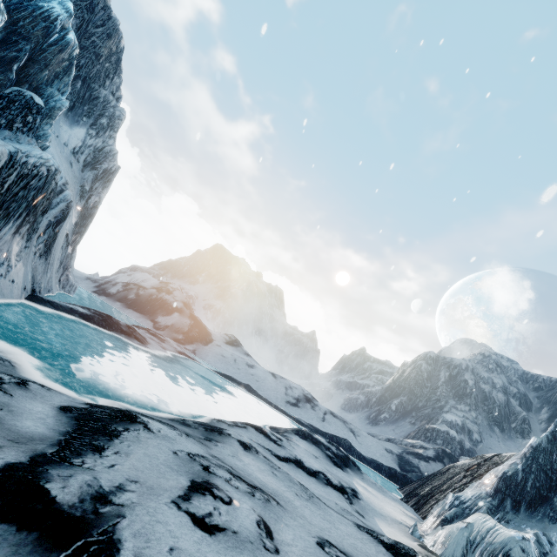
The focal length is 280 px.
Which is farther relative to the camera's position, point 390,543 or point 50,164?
point 50,164

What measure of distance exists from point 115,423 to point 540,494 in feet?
53.2

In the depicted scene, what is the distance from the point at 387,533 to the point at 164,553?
10167 millimetres

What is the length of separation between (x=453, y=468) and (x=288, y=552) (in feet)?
66.0

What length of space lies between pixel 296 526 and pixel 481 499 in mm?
11888

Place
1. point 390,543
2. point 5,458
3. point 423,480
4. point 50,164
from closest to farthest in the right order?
point 5,458
point 390,543
point 50,164
point 423,480

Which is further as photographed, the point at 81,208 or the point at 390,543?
the point at 81,208

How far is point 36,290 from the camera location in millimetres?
14508

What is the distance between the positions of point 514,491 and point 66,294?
30.1 m

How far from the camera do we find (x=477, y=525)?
9.57m

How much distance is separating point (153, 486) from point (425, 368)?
62723 mm

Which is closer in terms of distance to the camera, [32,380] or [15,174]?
[32,380]

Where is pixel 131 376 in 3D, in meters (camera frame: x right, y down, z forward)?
(-6.39, 4.27, 12.14)

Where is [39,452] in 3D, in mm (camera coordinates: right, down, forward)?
(-3151, 2302, 3674)

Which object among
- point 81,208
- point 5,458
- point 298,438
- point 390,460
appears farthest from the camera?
point 390,460

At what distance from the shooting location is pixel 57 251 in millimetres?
19141

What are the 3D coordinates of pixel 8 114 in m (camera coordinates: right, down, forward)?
(-11.52, -7.00, 11.88)

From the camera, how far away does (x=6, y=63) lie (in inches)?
452

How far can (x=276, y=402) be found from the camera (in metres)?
30.1

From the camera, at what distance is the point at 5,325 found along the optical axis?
9469 millimetres

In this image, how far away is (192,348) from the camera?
32844 mm

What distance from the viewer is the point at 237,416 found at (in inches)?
631

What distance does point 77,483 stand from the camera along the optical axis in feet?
10.9
